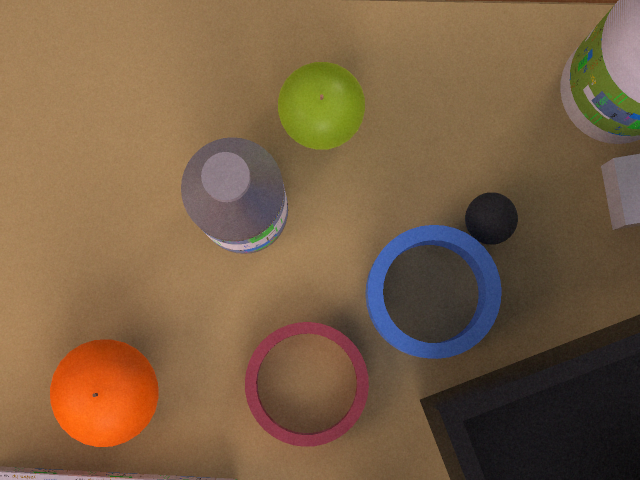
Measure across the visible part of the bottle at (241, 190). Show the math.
Physical size ≈ 6.7 cm
Endpoints: (202, 230), (273, 158)
Size in pixels = √((273 − 202)² + (230 − 158)²) = 101 px
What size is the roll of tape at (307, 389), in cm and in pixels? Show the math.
Physical size ≈ 9.3 cm
Endpoints: (307, 322), (307, 446)
Size in pixels = 446 − 322 = 124 px
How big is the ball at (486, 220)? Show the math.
Physical size ≈ 3.9 cm
Endpoints: (468, 230), (514, 206)
Size in pixels = √((514 − 468)² + (230 − 206)²) = 52 px
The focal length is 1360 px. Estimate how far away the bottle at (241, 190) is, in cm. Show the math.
Distance = focal length × physical size ÷ size in pixels = 1360 × 6.7 ÷ 101 = 90.2 cm
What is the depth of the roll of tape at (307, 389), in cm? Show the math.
Distance = focal length × physical size ÷ size in pixels = 1360 × 9.3 ÷ 124 = 102.0 cm
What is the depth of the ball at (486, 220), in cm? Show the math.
Distance = focal length × physical size ÷ size in pixels = 1360 × 3.9 ÷ 52 = 102.0 cm
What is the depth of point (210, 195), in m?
0.84
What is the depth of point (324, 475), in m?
1.04
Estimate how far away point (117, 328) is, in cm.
104.8
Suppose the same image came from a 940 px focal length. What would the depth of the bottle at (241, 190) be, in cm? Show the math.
Distance = focal length × physical size ÷ size in pixels = 940 × 6.7 ÷ 101 = 62.4 cm
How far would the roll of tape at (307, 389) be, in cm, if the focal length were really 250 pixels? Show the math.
Distance = focal length × physical size ÷ size in pixels = 250 × 9.3 ÷ 124 = 18.8 cm
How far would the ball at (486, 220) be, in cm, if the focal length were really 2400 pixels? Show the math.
Distance = focal length × physical size ÷ size in pixels = 2400 × 3.9 ÷ 52 = 180.0 cm
